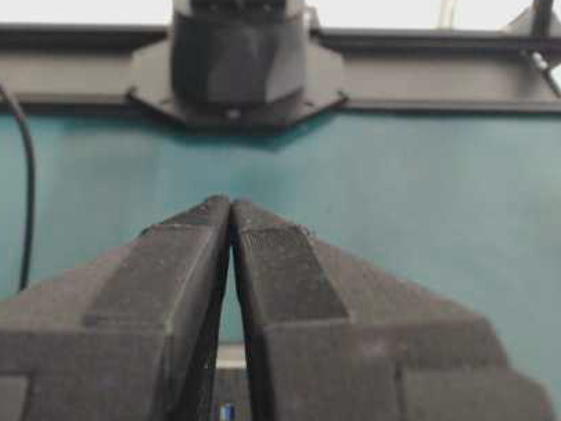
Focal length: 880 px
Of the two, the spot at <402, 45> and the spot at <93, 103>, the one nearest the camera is the spot at <93, 103>.
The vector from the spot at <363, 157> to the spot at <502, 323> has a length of 21.7 cm.
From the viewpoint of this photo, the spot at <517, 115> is 81.2 cm away.
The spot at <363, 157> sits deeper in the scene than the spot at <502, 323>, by 17.0 cm.
